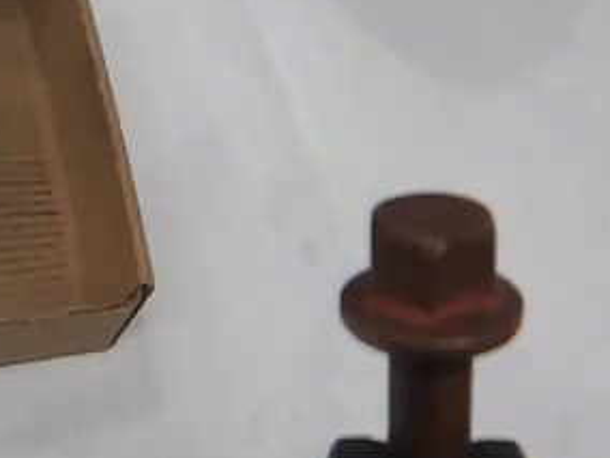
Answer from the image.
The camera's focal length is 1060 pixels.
How far is the point at (458, 394) from me, looking through this camera?
a: 3.1 cm
b: 5.6 cm
c: 10.1 cm
d: 1.7 cm

c

closest to cam between the box located at (95, 89) and the rusty bolt located at (432, 297)?
a: the rusty bolt
b: the box

a

Which of these is closer to the viewer: the point at (441, 108) or the point at (108, 95)?
a: the point at (441, 108)
b: the point at (108, 95)

b

What is the range offset of the point at (600, 26) behind the point at (33, 218)?
a: 20.4 cm
b: 10.5 cm

a

depth of the point at (333, 342)
a: 11.3 cm
b: 5.8 cm
c: 21.7 cm
d: 41.9 cm

d

